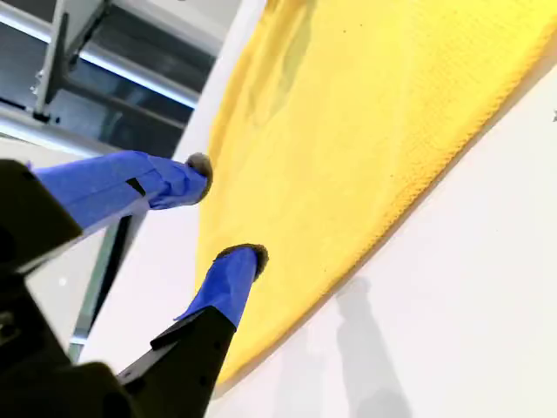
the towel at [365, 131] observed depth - 178 millimetres
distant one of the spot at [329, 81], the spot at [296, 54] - the spot at [296, 54]
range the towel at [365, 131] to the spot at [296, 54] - 118 millimetres
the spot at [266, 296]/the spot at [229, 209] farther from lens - the spot at [229, 209]
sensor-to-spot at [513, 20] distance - 128 millimetres
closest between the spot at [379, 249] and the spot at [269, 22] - the spot at [379, 249]
